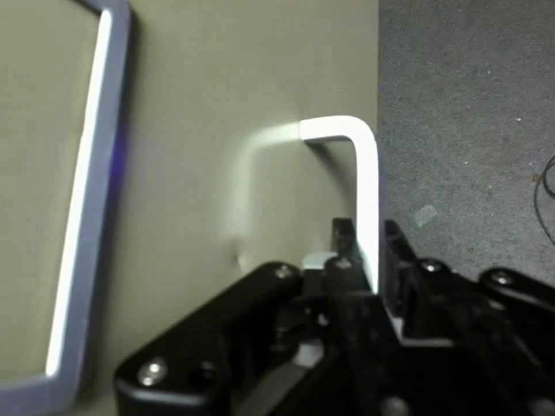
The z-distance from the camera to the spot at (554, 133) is 44.0 in.
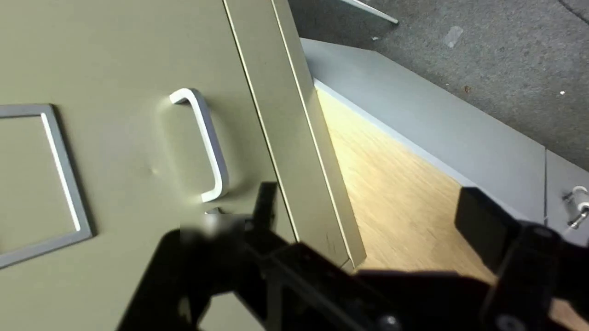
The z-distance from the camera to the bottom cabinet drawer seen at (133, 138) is 9.9 in.
